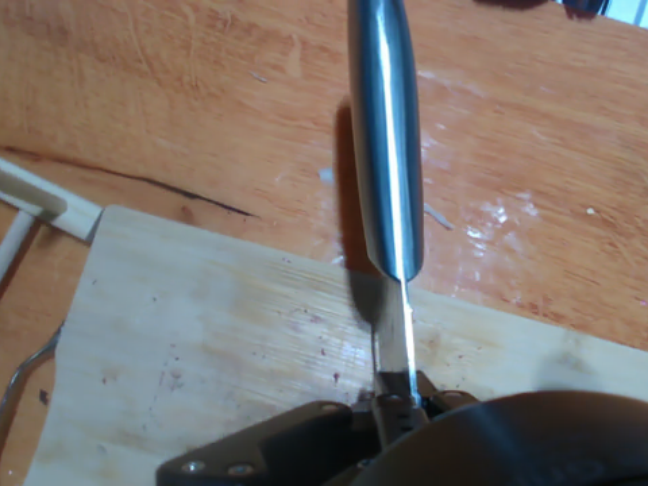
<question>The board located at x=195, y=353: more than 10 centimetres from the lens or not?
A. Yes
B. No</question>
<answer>A</answer>
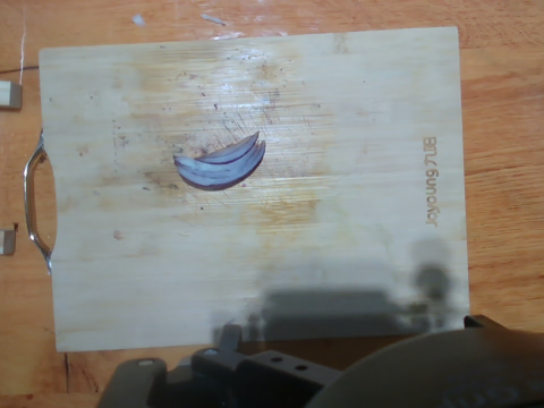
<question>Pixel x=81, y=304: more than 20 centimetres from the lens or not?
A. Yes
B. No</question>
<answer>A</answer>
